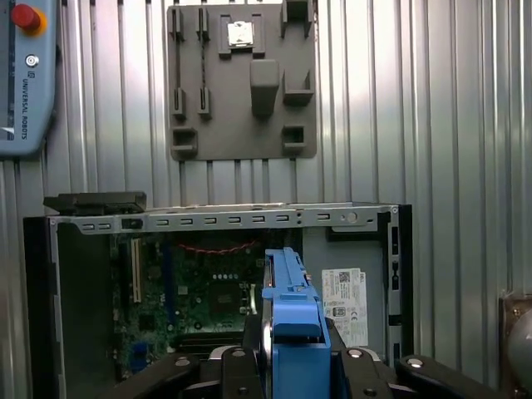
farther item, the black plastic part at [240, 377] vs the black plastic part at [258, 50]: the black plastic part at [258, 50]
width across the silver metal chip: 3.4 cm
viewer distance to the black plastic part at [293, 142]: 44.7 cm
